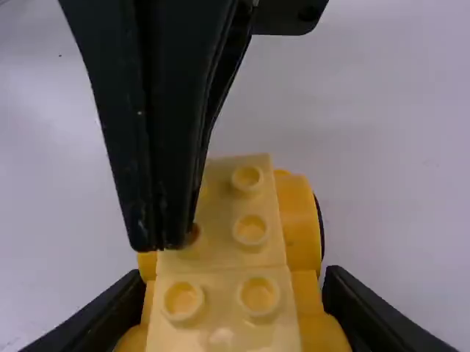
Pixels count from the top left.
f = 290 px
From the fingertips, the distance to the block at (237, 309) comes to 3 cm.
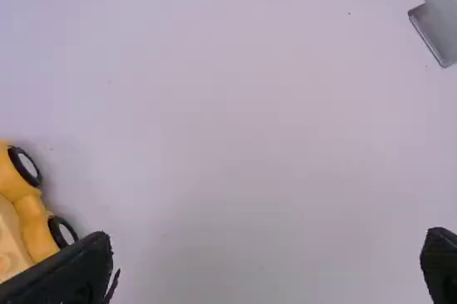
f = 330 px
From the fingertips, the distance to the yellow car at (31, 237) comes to 14 cm.
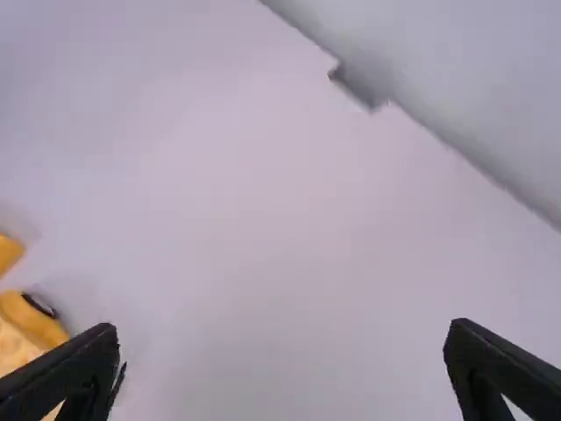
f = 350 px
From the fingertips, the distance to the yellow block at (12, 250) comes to 24 cm.
